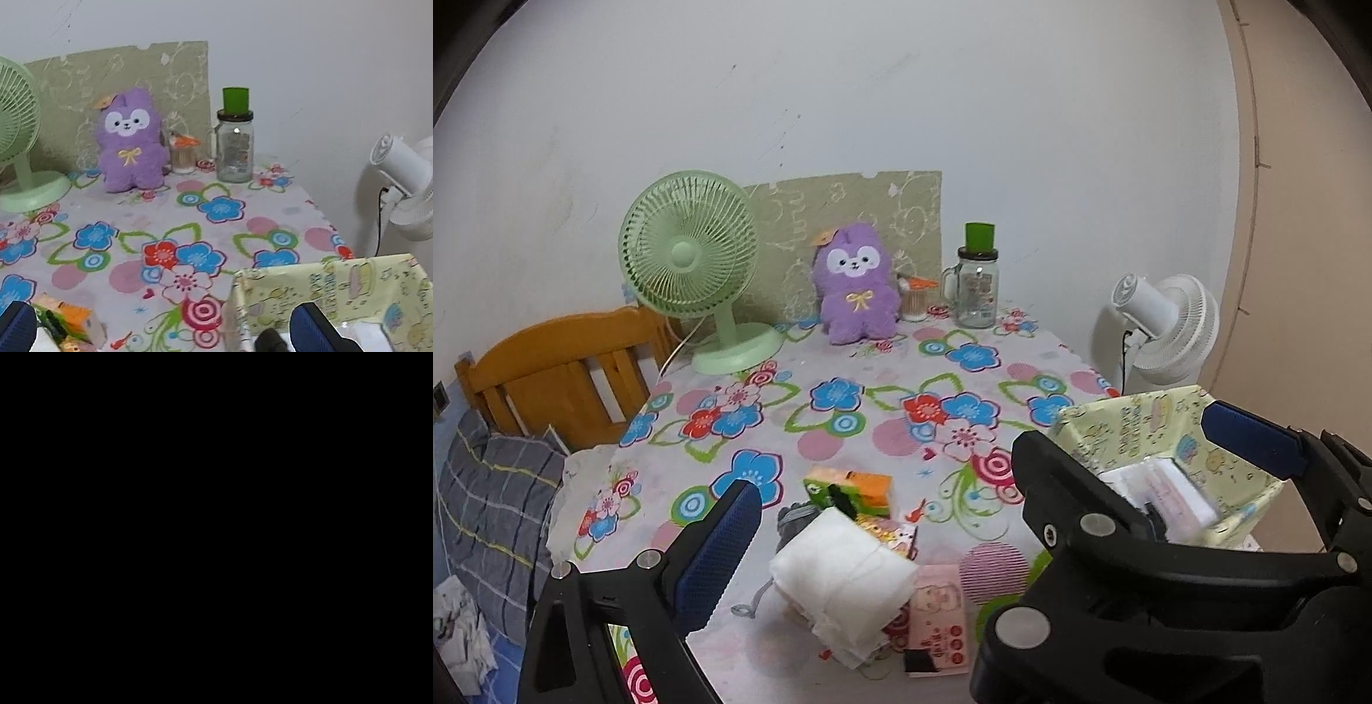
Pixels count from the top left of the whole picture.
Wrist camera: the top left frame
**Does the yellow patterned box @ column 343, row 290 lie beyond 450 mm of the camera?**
Nope.

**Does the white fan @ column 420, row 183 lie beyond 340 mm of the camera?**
Yep.

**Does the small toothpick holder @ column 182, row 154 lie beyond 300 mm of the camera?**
Yep.

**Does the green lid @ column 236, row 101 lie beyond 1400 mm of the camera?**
Nope.

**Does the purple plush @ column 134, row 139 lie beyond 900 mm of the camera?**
Nope.

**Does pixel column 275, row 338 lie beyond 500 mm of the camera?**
Nope.

